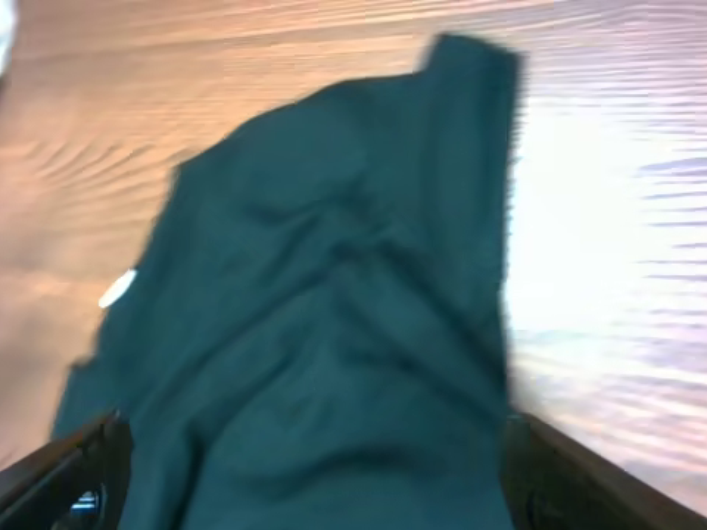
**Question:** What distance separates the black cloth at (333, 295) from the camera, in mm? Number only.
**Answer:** 331

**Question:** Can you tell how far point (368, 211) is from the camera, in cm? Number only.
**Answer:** 32.9

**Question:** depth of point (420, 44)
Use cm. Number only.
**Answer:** 33.0

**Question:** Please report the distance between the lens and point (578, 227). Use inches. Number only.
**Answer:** 11.6

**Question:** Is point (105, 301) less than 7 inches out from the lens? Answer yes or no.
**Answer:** no

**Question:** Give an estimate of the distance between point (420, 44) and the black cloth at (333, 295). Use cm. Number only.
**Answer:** 18.2

